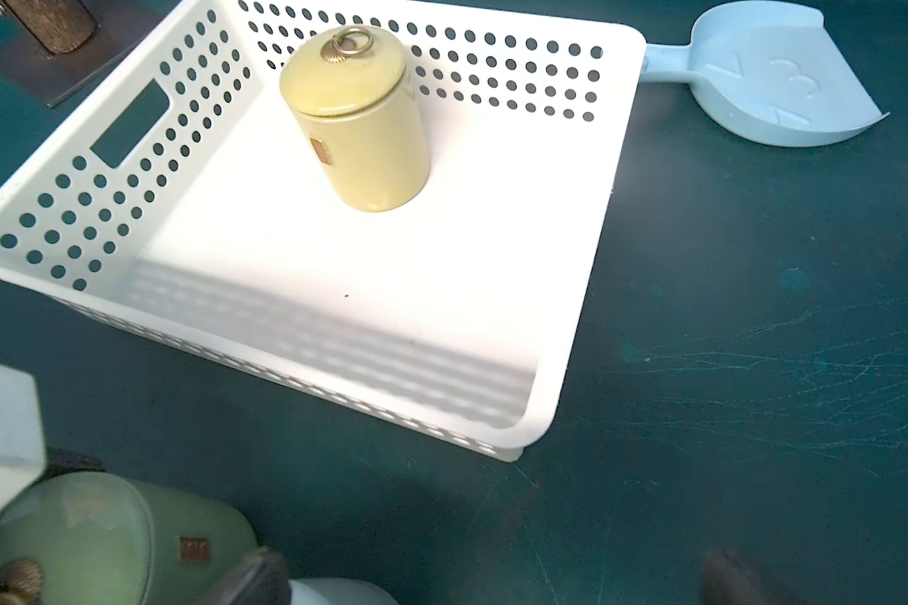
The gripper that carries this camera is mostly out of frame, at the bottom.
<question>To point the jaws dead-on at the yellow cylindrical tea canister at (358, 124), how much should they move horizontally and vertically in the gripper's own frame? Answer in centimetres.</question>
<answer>Left by 8.0 cm, up by 7.2 cm.</answer>
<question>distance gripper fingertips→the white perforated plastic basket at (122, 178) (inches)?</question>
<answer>14.5 in.</answer>
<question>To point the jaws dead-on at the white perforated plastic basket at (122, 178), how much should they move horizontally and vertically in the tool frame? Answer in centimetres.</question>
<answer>Left by 25.7 cm, up by 3.8 cm.</answer>
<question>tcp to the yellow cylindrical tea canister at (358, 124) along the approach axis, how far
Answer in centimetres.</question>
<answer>23.5 cm.</answer>
